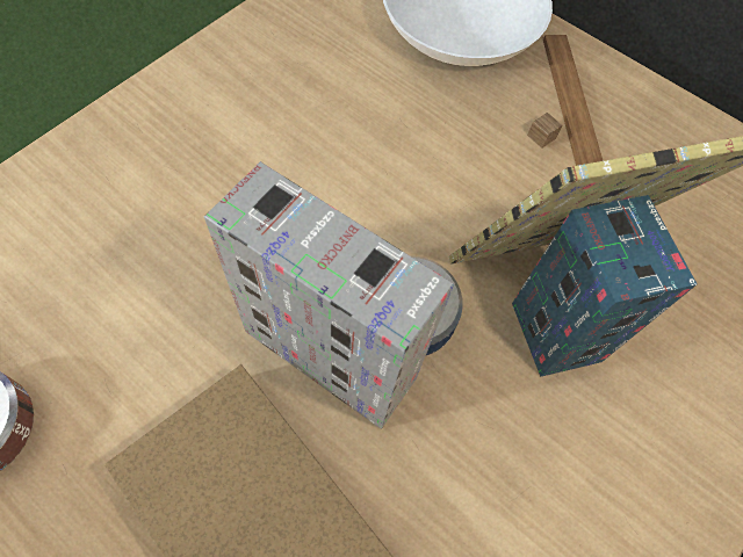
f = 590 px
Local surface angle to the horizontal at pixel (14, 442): 90 deg
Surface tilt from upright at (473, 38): 90 deg
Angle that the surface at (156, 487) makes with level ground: 0 deg
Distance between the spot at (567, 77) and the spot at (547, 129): 0.099 m
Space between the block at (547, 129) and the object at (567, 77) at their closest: 0.014 m
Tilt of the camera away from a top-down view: 27 deg
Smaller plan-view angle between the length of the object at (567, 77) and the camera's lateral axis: 87 deg
